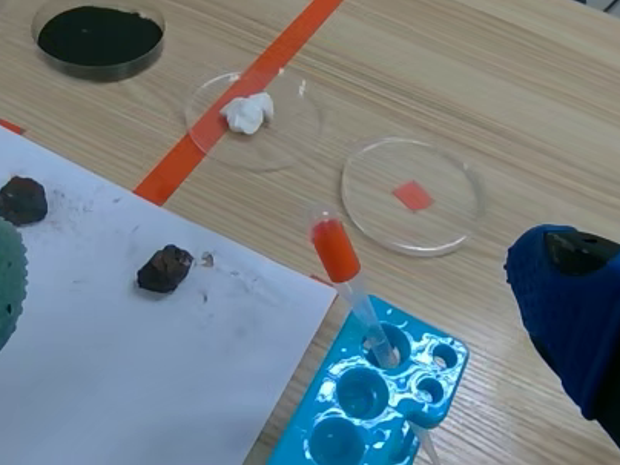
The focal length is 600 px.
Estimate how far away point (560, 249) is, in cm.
9.9
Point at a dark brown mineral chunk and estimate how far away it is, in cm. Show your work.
Location: (169, 264)
Edge pixels: (146, 289), (184, 251)
Size in pixels = sqrt((184 - 146)^2 + (289 - 251)^2) = 54 px
Actual size ≈ 2.7 cm
Depth = focal length * actual size / size in pixels = 600 * 2.7 / 54 = 30.0 cm
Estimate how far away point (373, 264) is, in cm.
34.4
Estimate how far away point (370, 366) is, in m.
0.230
